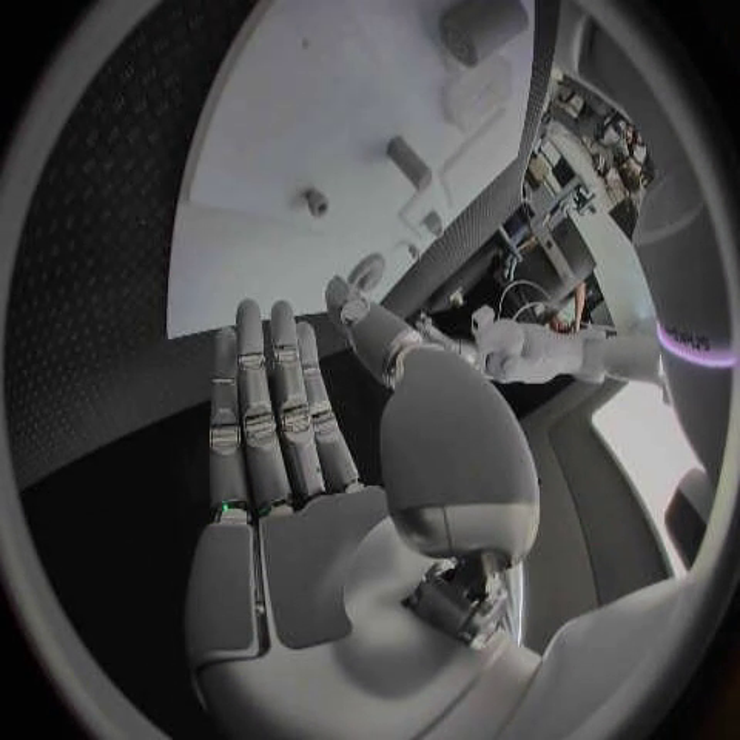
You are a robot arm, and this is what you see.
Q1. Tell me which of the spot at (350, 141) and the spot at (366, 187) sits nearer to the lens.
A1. the spot at (350, 141)

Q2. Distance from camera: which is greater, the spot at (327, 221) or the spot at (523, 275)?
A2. the spot at (523, 275)

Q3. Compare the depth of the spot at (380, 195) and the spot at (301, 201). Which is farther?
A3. the spot at (380, 195)

